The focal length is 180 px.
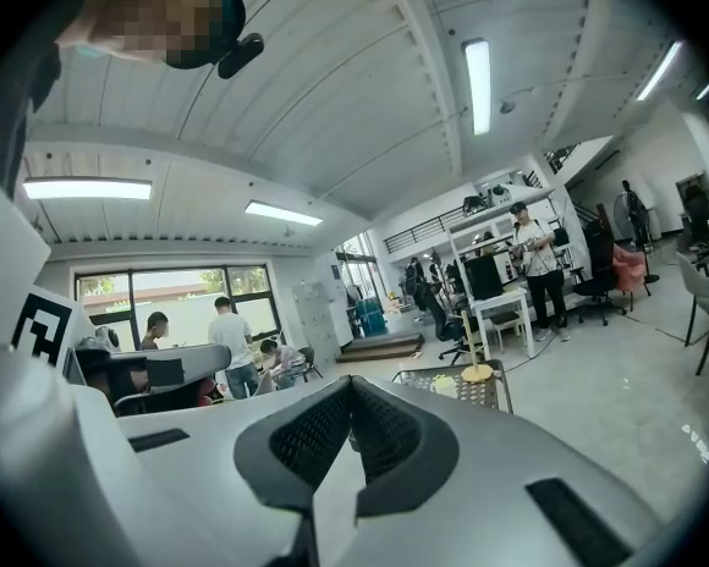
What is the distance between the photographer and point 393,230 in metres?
6.493

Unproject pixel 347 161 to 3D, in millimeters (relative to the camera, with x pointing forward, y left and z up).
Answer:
(2082, 85, 1528)

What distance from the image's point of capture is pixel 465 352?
2.212 meters

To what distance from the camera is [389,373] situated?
248.6 centimetres

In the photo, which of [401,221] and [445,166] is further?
[401,221]

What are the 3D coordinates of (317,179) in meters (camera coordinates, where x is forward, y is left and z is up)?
(2.235, 0.491, 1.383)

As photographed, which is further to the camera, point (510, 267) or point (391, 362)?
point (391, 362)

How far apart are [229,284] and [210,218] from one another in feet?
4.574

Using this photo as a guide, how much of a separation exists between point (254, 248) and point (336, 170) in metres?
2.206

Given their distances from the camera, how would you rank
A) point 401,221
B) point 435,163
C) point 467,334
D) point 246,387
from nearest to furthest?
point 467,334, point 246,387, point 435,163, point 401,221

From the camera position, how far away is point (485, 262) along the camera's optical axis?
175.8 centimetres

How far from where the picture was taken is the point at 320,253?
178.39 inches

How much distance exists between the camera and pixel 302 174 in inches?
80.96

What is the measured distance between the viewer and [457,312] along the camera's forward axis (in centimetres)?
243.0

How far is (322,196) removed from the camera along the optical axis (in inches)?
91.89

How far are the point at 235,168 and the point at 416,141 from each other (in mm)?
2111

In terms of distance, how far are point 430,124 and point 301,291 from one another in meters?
3.364

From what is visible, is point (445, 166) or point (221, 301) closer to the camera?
point (221, 301)

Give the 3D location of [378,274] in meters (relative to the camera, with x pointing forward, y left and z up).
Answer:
(6.530, -0.850, 0.330)

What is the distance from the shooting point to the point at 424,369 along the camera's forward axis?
101.7 centimetres

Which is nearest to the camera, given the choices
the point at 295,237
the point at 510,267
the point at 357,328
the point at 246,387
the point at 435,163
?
the point at 246,387

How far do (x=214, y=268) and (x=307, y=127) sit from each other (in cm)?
294.3

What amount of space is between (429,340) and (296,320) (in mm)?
2544
